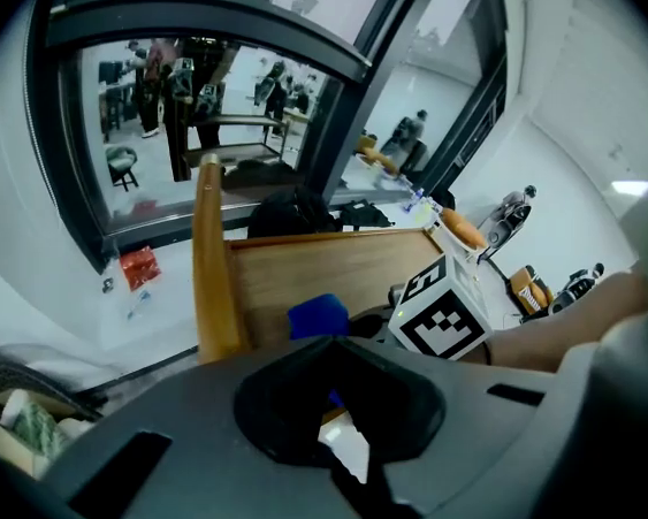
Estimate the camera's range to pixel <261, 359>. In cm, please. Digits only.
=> 6.8
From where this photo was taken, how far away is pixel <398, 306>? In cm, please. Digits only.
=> 15.0
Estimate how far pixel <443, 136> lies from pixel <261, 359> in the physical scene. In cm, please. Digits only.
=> 232.4
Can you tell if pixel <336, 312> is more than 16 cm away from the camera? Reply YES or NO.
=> YES.
